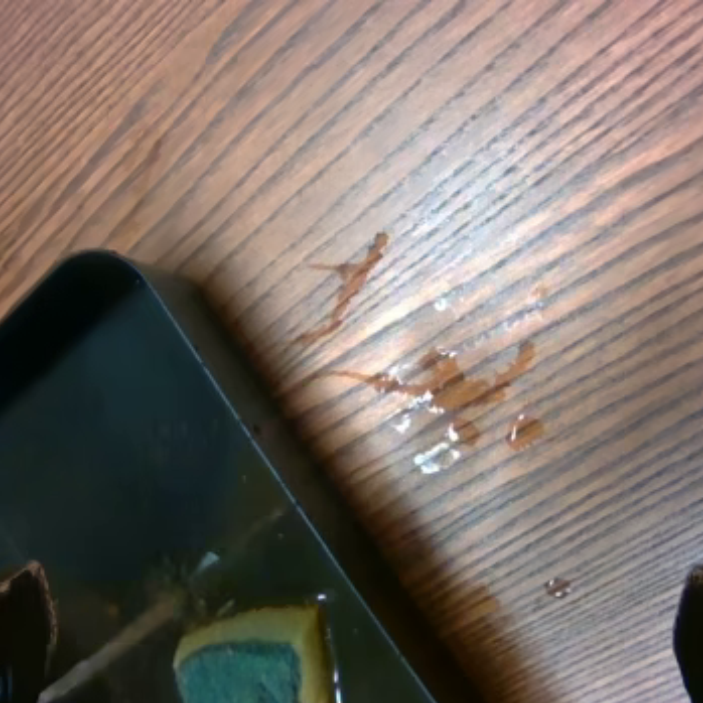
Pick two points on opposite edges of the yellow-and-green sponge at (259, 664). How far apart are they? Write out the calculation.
True span ≈ 5.7 cm
Endpoints: (174, 664), (333, 664)
Span in pixels = 333 − 174 = 159 px
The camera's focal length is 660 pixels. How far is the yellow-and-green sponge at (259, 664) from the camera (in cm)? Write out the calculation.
Distance = focal length × true span / span in pixels = 660 × 5.7 / 159 = 23.7 cm
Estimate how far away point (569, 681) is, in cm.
22.2
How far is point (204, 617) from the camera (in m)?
0.256
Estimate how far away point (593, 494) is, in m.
0.213
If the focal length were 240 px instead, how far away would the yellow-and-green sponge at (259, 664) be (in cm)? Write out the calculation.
Distance = focal length × true span / span in pixels = 240 × 5.7 / 159 = 8.6 cm
